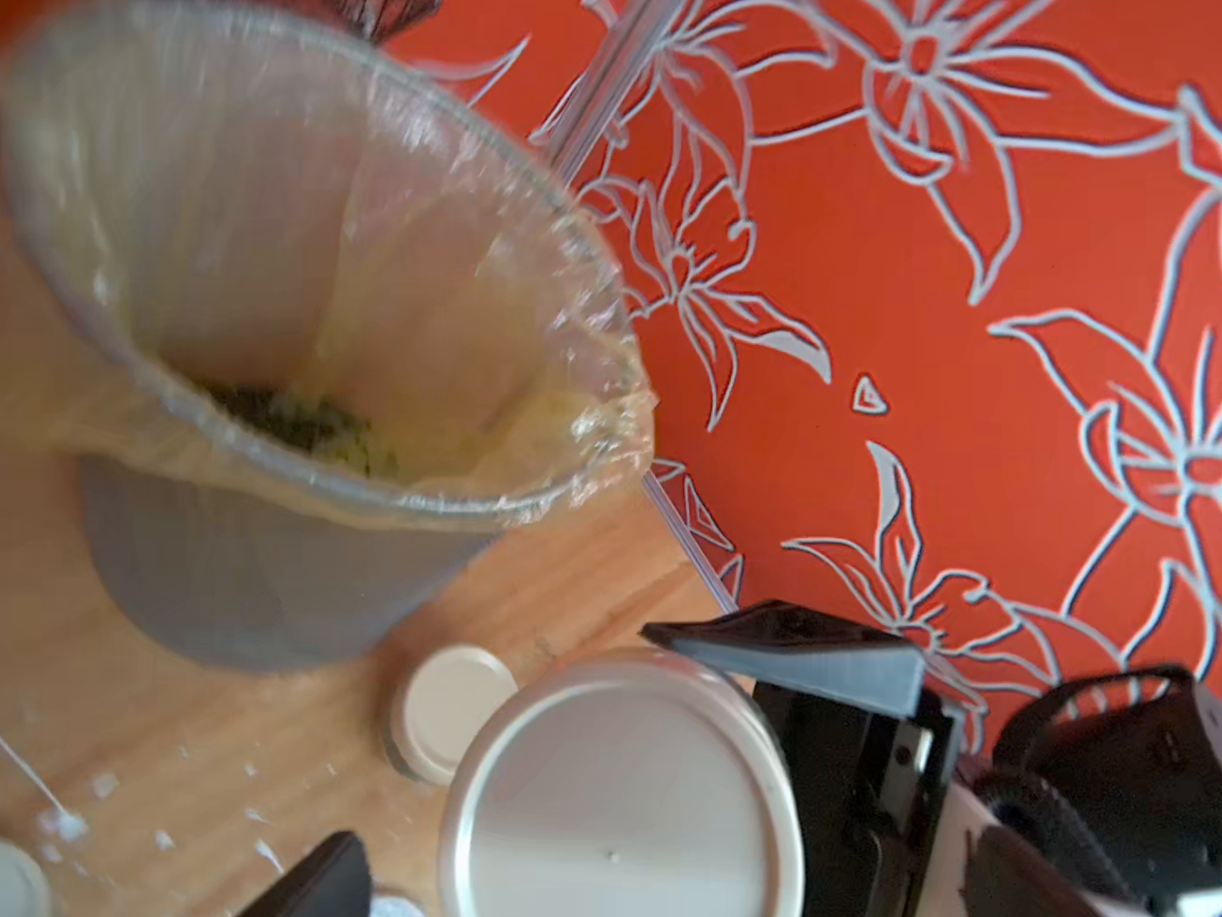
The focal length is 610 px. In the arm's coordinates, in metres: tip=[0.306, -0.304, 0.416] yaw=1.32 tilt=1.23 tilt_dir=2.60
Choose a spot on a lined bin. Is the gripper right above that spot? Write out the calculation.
Lined bin: pixel (253, 591)
Spot straight below the gripper: (500, 904)
Gap right in the picture: about -0.062 m
Gap up in the picture: about 0.151 m
Picture right, in the arm's axes = (cos(yaw), sin(yaw)) = (cos(1.32), sin(1.32)) = (0.248, 0.969)
Picture up, in the arm's axes = (-sin(yaw), cos(yaw)) = (-0.969, 0.248)
Move = gap right * picture right + gap up * picture up = -0.062 * (0.248, 0.969) + 0.151 * (-0.969, 0.248) = (-0.162, -0.023) m
Target = tip + move = (0.306, -0.304) + (-0.162, -0.023) = (0.144, -0.327) m
Distance to move = sqrt((-0.162)^2 + (-0.023)^2) = 0.164 m
Lined up (within 0.02 m)? 0.164 >= 0.02, so no
